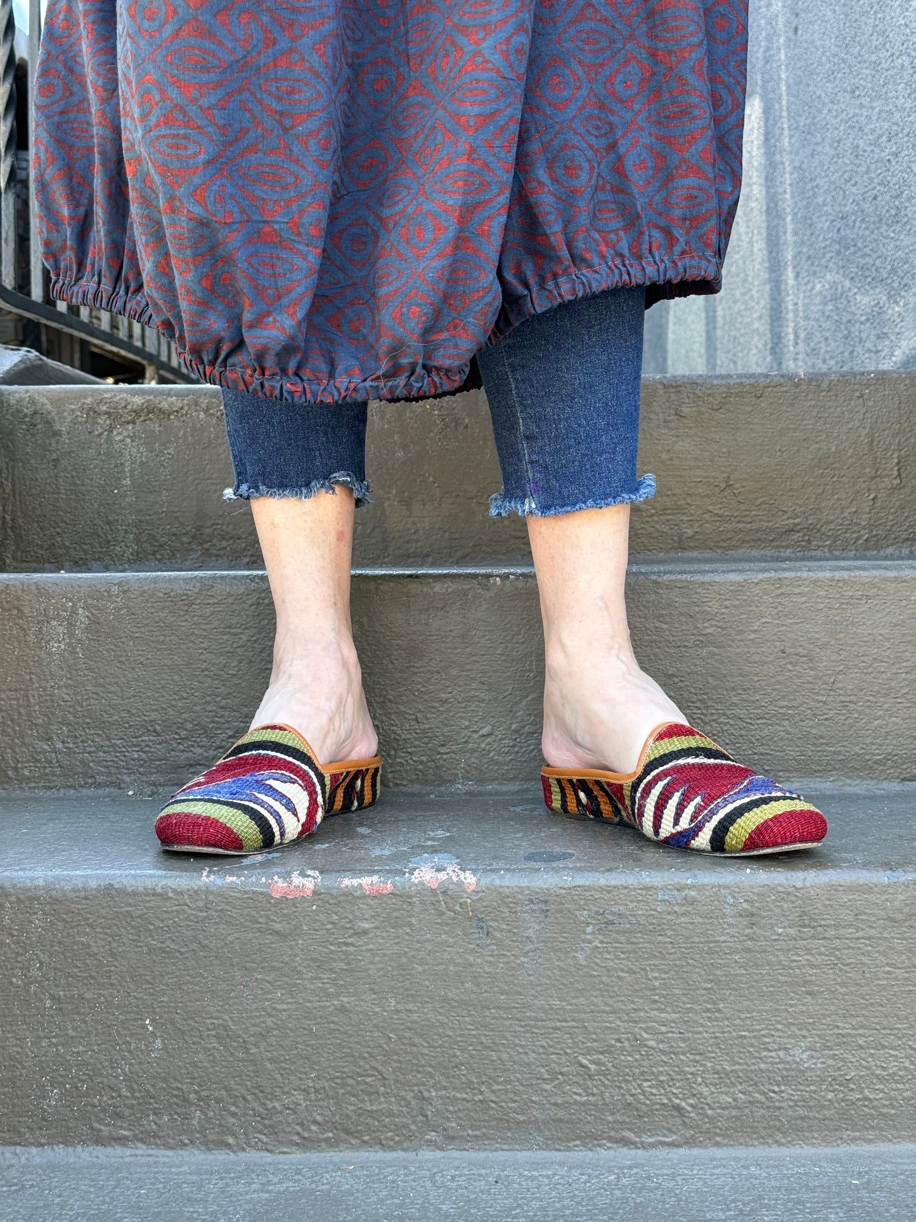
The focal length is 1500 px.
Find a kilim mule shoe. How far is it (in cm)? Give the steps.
Pixel: (690, 799)
Edges: (541, 772), (825, 821)
Size in the image = sqrt((825 - 541)**2 + (821 - 772)**2) = 288 px
Real size ~ 21.1 cm
Depth = focal length * real size / size in the image = 1500 * 21.1 / 288 = 109.9 cm
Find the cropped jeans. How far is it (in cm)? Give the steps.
Pixel: (527, 402)
Edges: (233, 461), (636, 391)
Size in the image = sqrt((636 - 233)**2 + (461 - 391)**2) = 409 px
Real size ~ 31.6 cm
Depth = focal length * real size / size in the image = 1500 * 31.6 / 409 = 115.9 cm
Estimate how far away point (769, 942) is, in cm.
102.9
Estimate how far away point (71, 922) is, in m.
1.030
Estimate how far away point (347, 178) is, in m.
1.064
